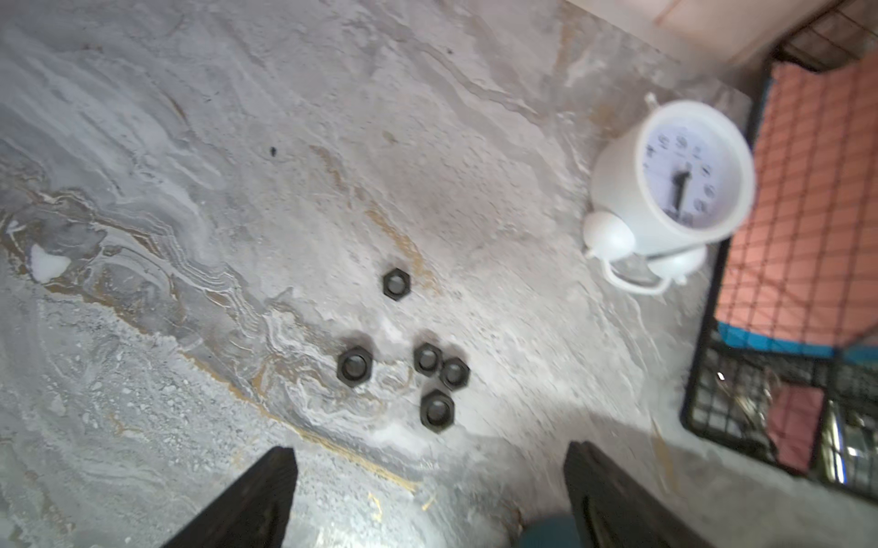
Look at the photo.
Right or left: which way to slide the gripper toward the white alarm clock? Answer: right
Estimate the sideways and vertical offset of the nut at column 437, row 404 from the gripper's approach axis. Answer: 0.4 centimeters to the right; 6.5 centimeters down
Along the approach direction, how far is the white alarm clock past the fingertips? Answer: 14.5 centimeters
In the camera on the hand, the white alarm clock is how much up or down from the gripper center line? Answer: 5.4 centimeters up
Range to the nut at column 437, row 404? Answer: 19.4 centimeters
